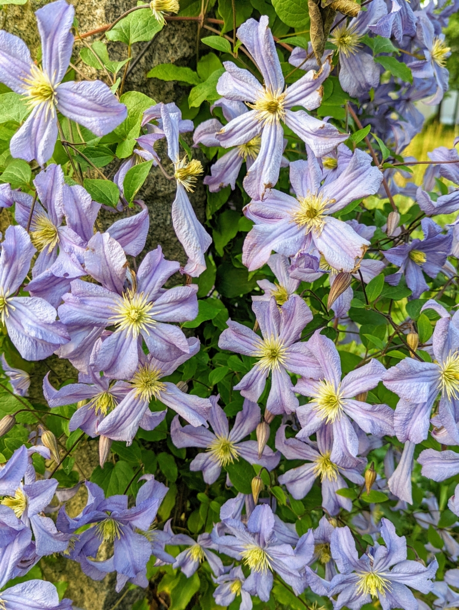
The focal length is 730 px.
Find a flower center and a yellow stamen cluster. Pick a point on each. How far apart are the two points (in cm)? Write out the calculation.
Flower center: at (132, 313), depth ≈ 48.2 cm
Yellow stamen cluster: at (40, 90), depth ≈ 46.7 cm
Gap in the image plane ≈ 15.4 cm
Depth gap = 48.2 - 46.7 = 1.5 cm
Straight-line distance = sqrt(gap in the image plane^2 + depth gap^2) = sqrt(15.4^2 + 1.5^2) = 15.5 cm
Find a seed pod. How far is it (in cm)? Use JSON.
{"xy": [338, 287], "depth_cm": 52.5}
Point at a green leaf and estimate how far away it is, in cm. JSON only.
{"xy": [135, 27], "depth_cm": 55.1}
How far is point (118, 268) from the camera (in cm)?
46.8
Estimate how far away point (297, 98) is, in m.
0.506
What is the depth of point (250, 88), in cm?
52.1
